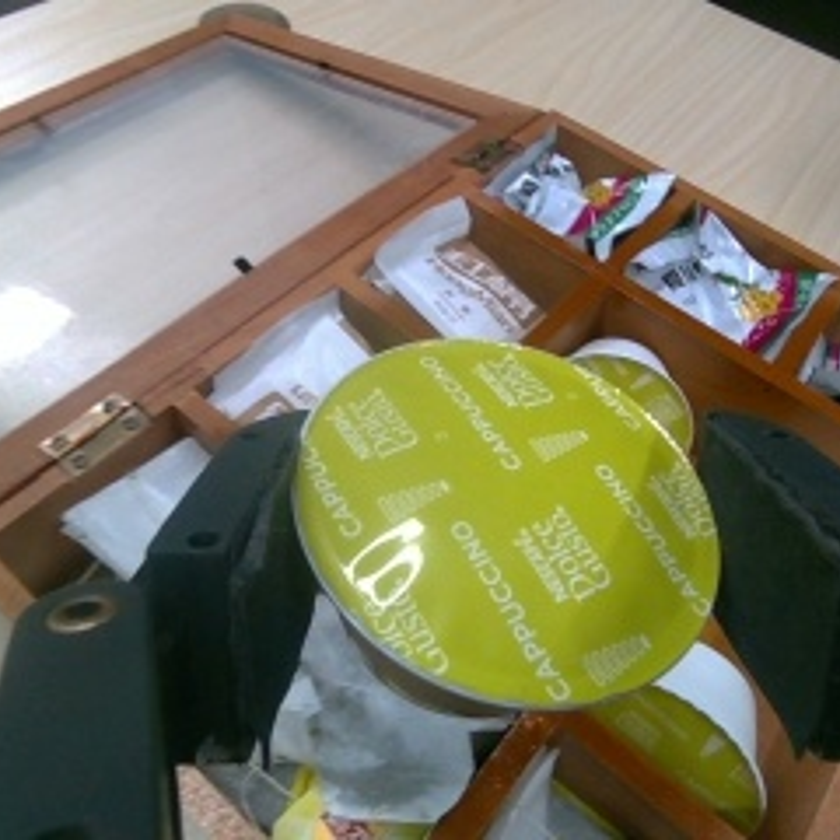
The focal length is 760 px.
**For a two-finger grasp, how wide is the yellow-green Dolce Gusto cappuccino capsule seen at (502,516)? [centimeters]**
5.0cm

**Which one's nearer, the wooden compartment box seen at (92,239) or the yellow-green Dolce Gusto cappuccino capsule seen at (502,516)?**
It looks like the yellow-green Dolce Gusto cappuccino capsule is nearer.

